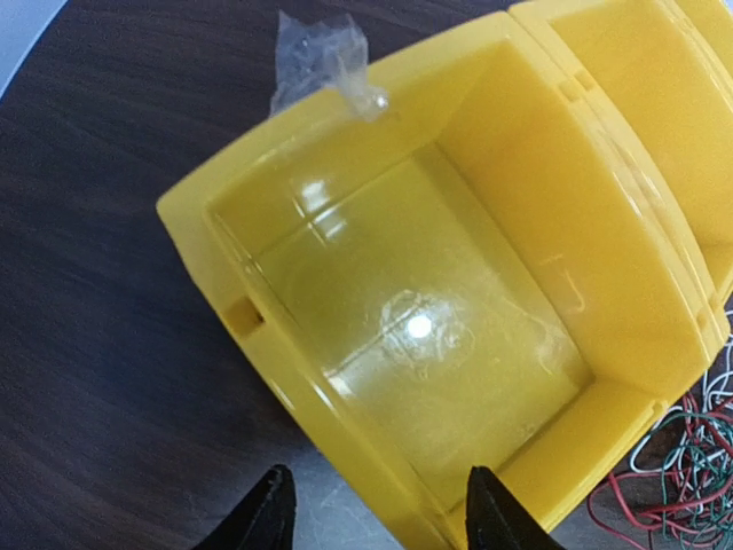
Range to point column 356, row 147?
It's 11.8 centimeters away.

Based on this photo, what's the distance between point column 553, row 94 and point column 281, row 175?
roughly 8.4 centimeters

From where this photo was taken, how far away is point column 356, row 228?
16.2 centimeters or so.

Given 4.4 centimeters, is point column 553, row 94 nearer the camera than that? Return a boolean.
False

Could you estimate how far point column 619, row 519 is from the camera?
I'd say 17.2 centimeters.

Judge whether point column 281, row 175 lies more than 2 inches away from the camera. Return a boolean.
True

